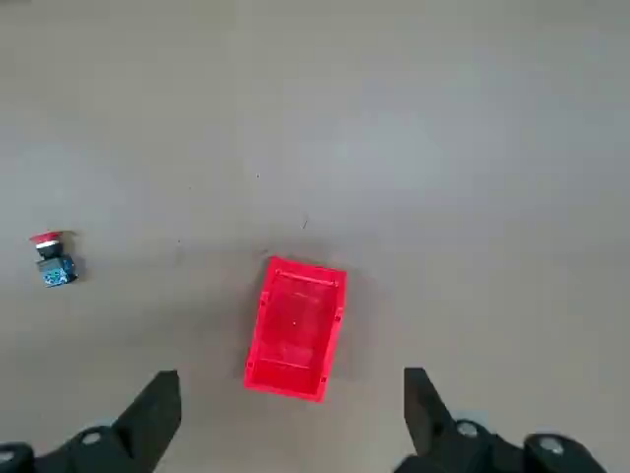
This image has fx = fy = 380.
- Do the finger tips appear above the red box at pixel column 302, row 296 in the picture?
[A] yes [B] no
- [B] no
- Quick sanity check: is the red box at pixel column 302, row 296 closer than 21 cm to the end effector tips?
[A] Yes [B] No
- [B] No
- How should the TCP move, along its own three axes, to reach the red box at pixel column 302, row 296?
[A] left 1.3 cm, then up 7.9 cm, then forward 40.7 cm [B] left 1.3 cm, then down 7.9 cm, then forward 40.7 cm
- [B] left 1.3 cm, then down 7.9 cm, then forward 40.7 cm
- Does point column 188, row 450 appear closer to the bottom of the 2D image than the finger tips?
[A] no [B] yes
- [B] yes
